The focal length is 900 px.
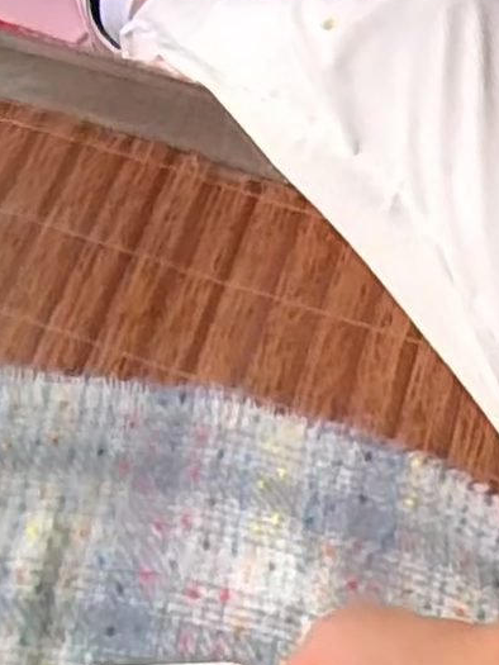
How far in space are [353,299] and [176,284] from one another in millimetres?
108

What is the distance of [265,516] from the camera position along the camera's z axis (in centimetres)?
50.0

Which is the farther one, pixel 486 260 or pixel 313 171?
pixel 313 171

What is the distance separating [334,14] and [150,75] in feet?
0.437

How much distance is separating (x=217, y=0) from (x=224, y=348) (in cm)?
28.5

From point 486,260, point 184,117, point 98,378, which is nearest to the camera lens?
point 486,260

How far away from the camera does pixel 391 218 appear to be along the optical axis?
0.537m

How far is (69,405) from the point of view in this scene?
51.8cm

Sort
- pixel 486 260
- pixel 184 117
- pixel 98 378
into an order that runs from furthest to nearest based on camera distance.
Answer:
pixel 184 117 > pixel 98 378 > pixel 486 260

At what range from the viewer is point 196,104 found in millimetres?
586

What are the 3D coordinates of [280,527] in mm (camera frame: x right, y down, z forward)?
(16, 101, 496)

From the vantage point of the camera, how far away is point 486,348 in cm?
49.0

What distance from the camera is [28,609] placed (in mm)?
484

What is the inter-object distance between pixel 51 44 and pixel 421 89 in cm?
27.0

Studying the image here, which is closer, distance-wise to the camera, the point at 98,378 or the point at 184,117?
the point at 98,378

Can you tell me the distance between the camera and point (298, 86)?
562mm

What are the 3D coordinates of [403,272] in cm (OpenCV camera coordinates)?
(9.1, -3.6, 53.7)

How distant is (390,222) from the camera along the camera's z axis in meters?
0.538

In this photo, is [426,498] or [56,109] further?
[56,109]

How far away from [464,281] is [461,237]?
2.4 cm

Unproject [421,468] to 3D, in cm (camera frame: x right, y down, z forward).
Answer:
(9.2, 7.1, 50.4)

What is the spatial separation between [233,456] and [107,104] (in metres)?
0.248

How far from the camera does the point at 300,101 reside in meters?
0.562
